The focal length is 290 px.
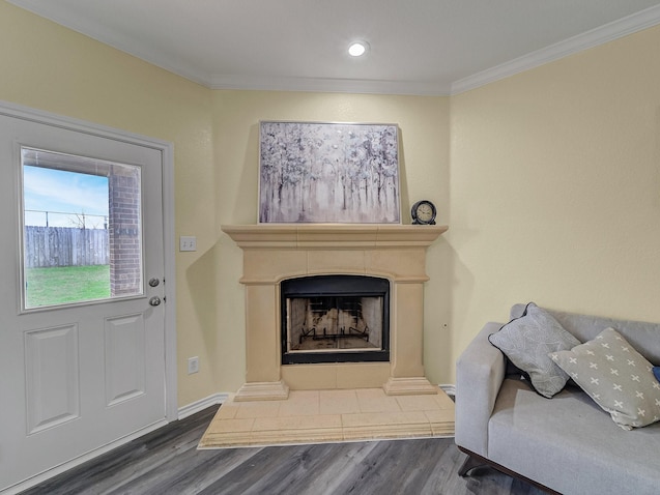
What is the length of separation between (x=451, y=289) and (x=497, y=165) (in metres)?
1.05

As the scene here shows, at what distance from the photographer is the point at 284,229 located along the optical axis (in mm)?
2173

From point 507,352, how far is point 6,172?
2.88 meters

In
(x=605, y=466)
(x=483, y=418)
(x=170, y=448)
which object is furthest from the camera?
(x=170, y=448)

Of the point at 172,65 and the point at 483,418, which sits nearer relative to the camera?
the point at 483,418

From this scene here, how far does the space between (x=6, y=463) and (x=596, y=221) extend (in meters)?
3.62

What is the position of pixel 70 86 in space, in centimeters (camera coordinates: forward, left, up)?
(166, 148, 92)

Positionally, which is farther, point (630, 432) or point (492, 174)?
point (492, 174)

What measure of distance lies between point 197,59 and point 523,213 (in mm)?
2610

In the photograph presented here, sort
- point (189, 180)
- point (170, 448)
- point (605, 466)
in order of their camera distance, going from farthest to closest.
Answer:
point (189, 180)
point (170, 448)
point (605, 466)

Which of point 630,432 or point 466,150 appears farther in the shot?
point 466,150

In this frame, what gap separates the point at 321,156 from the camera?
2.33 meters

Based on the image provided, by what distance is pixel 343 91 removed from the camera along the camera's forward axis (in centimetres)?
236

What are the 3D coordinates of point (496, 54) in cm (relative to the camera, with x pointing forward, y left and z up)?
(202, -116, 135)

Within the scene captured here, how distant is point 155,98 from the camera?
79.1 inches

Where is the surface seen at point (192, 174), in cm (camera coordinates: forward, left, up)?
(219, 104, 55)

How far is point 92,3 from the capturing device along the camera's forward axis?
1583mm

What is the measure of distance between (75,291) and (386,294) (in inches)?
83.3

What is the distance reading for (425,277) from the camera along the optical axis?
93.8 inches

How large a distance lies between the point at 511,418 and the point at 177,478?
5.84 feet

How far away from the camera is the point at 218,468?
165cm

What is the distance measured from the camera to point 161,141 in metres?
2.02

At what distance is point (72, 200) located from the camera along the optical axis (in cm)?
168
